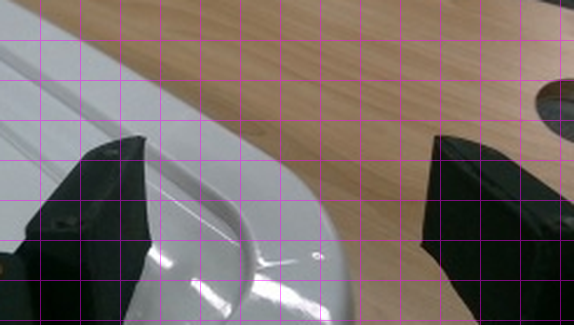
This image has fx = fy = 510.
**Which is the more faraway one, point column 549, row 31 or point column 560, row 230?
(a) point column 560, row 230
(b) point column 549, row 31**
(b) point column 549, row 31

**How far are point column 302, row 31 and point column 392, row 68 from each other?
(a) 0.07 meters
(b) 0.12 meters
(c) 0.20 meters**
(a) 0.07 meters

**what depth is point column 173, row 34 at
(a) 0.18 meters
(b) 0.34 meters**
(b) 0.34 meters

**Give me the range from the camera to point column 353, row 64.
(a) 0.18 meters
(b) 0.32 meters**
(b) 0.32 meters

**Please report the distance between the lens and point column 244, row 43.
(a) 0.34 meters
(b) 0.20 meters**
(a) 0.34 meters

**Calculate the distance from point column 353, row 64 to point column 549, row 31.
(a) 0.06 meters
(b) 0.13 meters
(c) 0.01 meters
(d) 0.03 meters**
(b) 0.13 meters

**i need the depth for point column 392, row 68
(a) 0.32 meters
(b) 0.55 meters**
(a) 0.32 meters

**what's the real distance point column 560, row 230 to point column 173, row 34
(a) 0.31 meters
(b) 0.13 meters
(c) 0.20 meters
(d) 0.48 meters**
(a) 0.31 meters

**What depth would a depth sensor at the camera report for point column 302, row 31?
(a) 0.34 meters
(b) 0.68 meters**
(a) 0.34 meters

